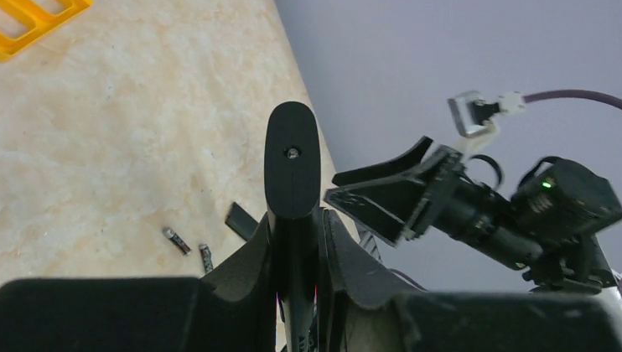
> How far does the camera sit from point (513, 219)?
0.326 meters
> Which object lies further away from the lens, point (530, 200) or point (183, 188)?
Point (183, 188)
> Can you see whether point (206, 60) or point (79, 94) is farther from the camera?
Point (206, 60)
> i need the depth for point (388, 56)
0.793 meters
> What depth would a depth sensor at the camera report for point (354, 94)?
0.849 meters
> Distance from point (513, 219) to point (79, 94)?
0.441 meters
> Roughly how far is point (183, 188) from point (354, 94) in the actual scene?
0.519 meters
